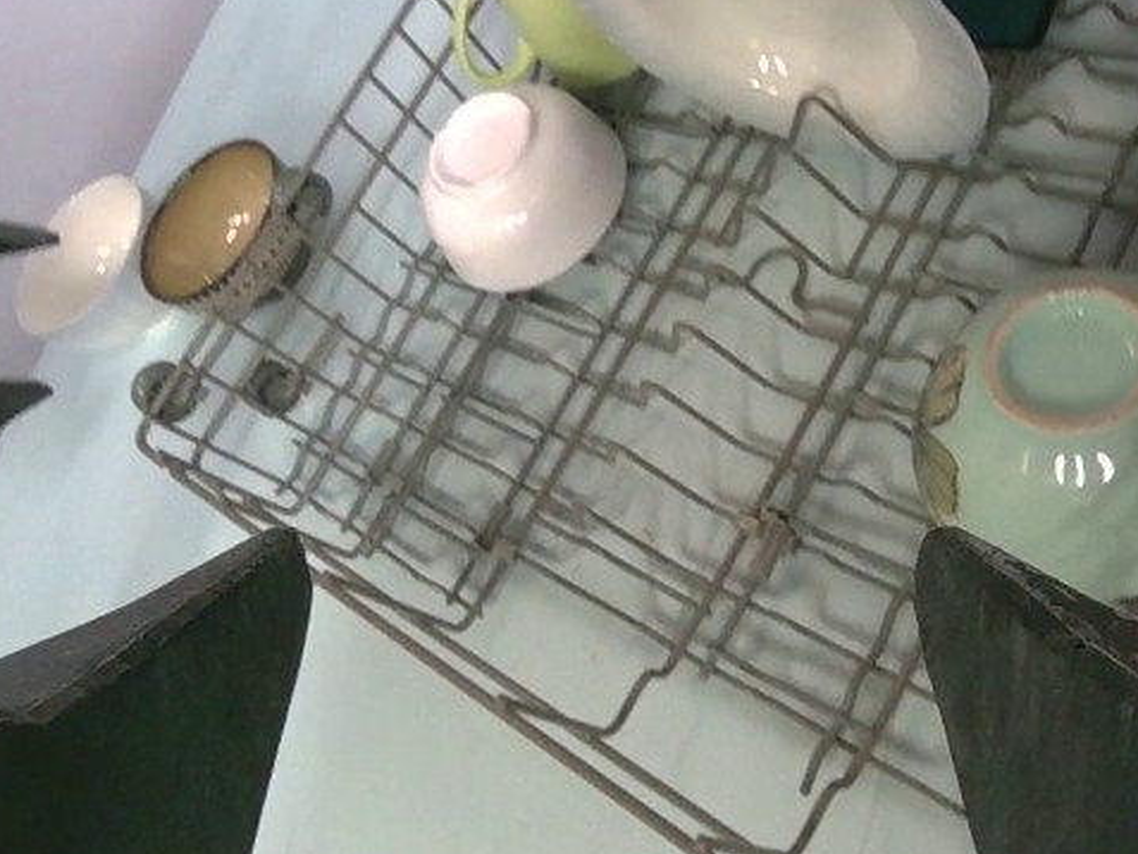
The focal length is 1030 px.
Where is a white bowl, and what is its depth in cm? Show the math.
Location: (523, 182)
Endpoints: (447, 257), (591, 113)
Span in pixels = √((591 - 447)² + (257 - 113)²) = 204 px
Real span ≈ 10.0 cm
Distance = focal length · real span / span in pixels = 1030 · 10.0 / 204 = 50.5 cm
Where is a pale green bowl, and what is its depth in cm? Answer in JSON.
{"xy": [1098, 404], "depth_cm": 30.4}
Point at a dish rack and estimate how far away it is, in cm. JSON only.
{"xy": [585, 468], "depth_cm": 47.5}
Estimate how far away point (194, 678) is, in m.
0.110
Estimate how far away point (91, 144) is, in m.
0.814
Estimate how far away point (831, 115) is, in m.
0.443
